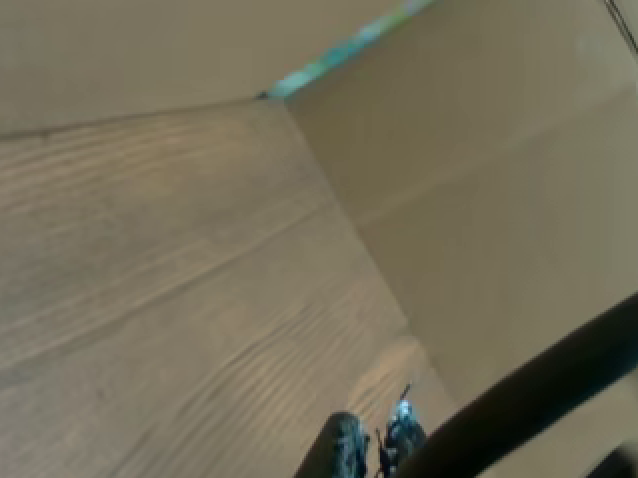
### From the camera, how far is the spot at pixel (555, 293) in inches? Digits only.
33.8

### How much distance separates the camera from the spot at pixel (487, 221) in inches? Digits only.
34.2

### what depth is the spot at pixel (401, 363) at
In inches, please. Digits only.
34.9

